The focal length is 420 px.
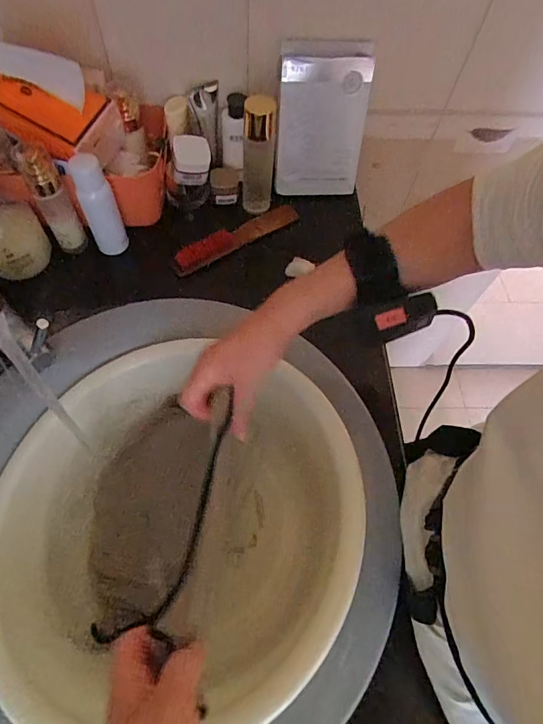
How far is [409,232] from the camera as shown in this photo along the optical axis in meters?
0.357

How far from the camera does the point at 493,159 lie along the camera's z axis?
713mm

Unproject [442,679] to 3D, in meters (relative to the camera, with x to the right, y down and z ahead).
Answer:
(0.140, 0.259, 0.361)

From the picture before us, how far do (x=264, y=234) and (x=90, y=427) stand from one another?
0.360 meters

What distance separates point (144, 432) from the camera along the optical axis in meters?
0.533

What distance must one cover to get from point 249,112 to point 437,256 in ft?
1.045

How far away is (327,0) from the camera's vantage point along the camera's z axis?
445 millimetres

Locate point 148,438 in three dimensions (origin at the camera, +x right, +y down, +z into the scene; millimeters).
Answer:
(-159, 96, 534)

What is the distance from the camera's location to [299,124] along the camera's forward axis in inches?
23.52

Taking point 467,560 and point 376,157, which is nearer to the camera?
point 467,560

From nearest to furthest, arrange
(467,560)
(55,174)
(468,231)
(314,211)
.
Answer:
(467,560)
(468,231)
(55,174)
(314,211)

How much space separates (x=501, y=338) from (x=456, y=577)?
1.059 metres

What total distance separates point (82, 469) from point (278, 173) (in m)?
0.507

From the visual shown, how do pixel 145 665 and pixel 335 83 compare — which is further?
pixel 335 83

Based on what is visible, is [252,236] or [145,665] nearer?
[145,665]

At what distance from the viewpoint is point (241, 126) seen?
58.8 cm

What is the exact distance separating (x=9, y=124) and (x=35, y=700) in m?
0.601

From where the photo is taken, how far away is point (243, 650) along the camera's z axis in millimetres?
434

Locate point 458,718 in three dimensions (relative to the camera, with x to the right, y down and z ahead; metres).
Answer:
(0.151, 0.286, 0.357)

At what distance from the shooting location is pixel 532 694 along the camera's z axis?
0.736 feet

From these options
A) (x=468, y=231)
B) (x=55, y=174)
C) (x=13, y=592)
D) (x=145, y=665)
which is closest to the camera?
(x=145, y=665)

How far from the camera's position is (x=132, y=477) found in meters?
0.517

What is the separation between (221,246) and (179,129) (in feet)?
0.611
